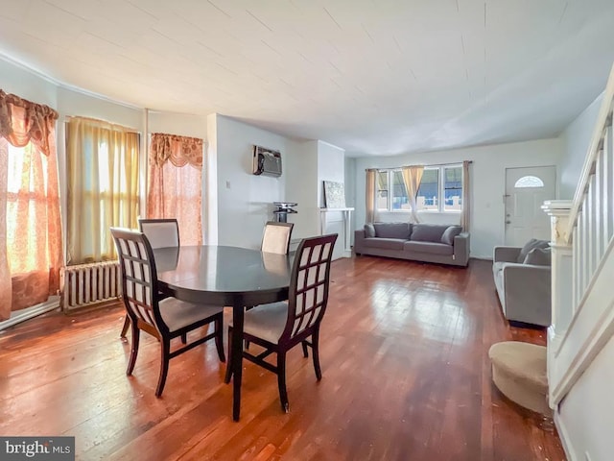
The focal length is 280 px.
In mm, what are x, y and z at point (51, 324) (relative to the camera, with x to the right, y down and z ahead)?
(-2454, 898, 2725)

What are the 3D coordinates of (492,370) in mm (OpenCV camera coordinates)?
(1255, 944, 1919)

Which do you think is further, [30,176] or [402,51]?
[30,176]

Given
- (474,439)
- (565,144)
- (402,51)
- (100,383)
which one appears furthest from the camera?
(565,144)

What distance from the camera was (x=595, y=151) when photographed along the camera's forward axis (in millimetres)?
1196

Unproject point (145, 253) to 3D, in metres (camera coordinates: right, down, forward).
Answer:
(-0.93, 0.13, 1.63)

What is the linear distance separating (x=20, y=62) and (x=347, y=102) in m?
3.26

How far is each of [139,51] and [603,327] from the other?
130 inches

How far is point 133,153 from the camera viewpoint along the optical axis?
364cm

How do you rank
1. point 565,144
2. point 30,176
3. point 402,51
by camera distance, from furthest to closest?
point 565,144 > point 30,176 > point 402,51

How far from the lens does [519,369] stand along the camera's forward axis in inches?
66.1

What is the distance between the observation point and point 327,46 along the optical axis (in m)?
2.28

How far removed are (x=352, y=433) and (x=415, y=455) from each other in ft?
0.99

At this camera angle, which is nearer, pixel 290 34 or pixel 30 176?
pixel 290 34

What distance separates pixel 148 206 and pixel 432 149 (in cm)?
569

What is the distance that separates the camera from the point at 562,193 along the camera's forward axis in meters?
5.08

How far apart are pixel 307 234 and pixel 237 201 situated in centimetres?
182

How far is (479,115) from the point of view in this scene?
13.2ft

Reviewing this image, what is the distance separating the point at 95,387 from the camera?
70.5 inches

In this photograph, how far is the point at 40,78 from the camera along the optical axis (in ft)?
9.26

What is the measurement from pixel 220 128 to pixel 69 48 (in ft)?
6.27

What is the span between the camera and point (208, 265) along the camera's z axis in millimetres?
2068

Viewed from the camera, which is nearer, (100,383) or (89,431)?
(89,431)
